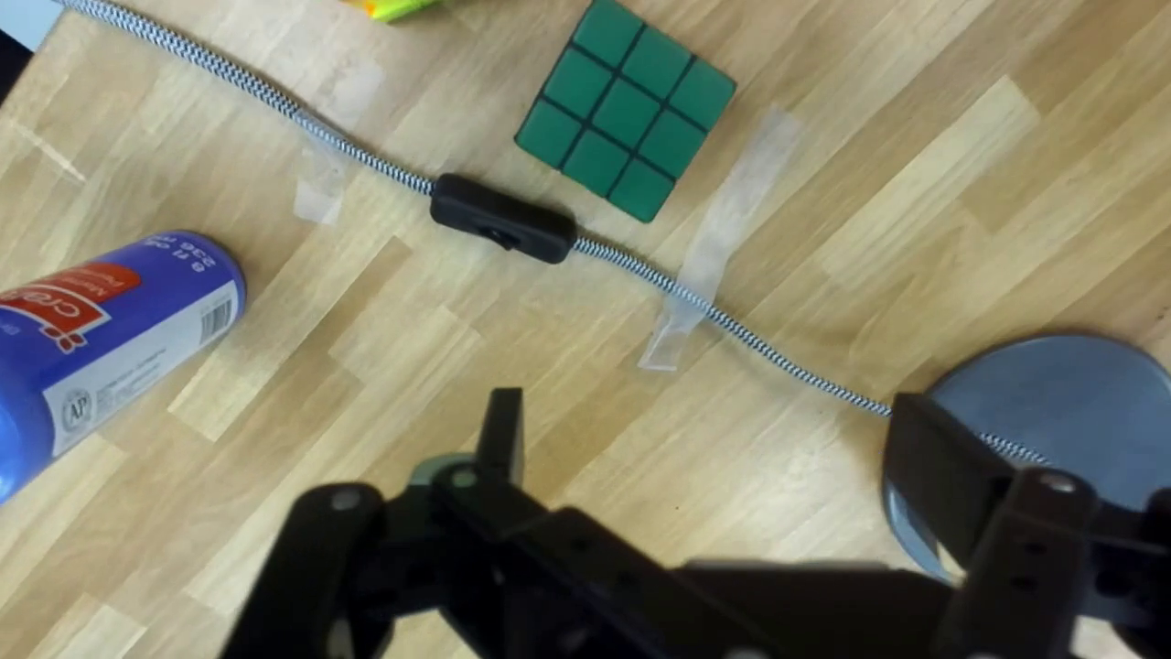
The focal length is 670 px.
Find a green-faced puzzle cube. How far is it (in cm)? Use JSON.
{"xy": [632, 102], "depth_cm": 21.9}
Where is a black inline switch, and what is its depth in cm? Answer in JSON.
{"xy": [531, 230], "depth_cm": 26.8}
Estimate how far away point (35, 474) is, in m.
0.179
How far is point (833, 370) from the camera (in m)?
0.316
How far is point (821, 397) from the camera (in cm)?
32.2
